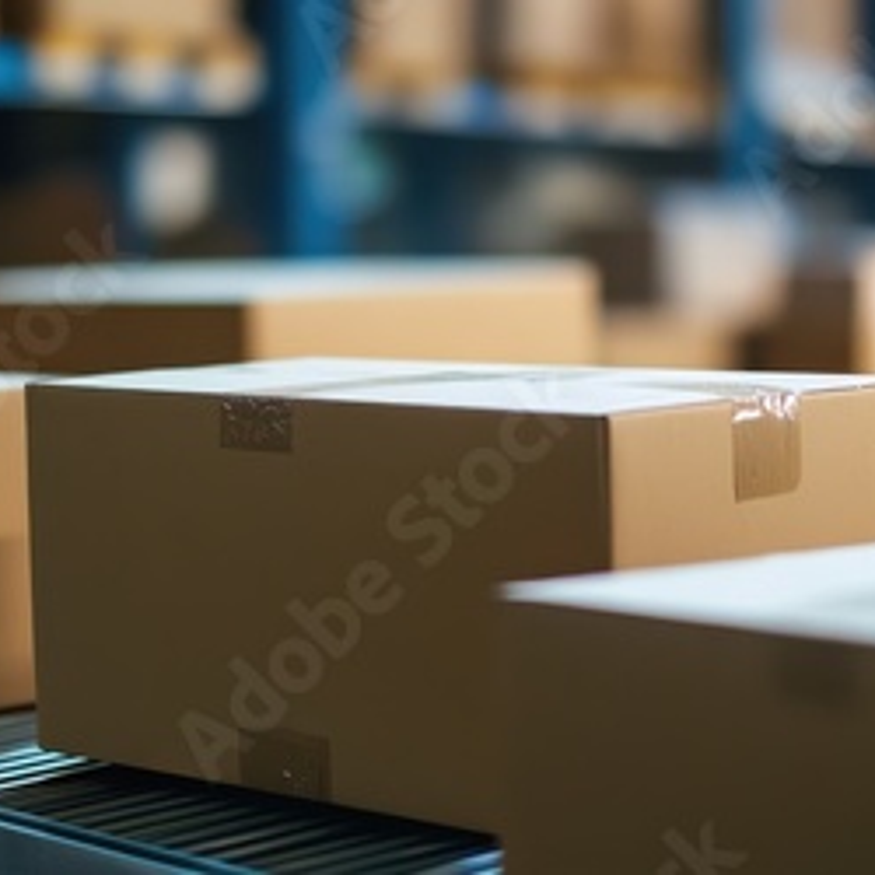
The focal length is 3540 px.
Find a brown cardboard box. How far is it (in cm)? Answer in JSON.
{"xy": [393, 544], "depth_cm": 190.3}
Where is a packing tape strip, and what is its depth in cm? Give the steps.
Pixel: (768, 442)
Endpoints: (764, 495), (771, 390)
Apparent size = sqrt((771 - 764)^2 + (495 - 390)^2) = 105 px
Real size: about 5.7 cm
Distance from the camera = focal length * real size / apparent size = 3540 * 5.7 / 105 = 192.2 cm
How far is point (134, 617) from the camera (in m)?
2.043
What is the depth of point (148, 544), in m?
2.031
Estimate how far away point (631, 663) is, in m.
1.676
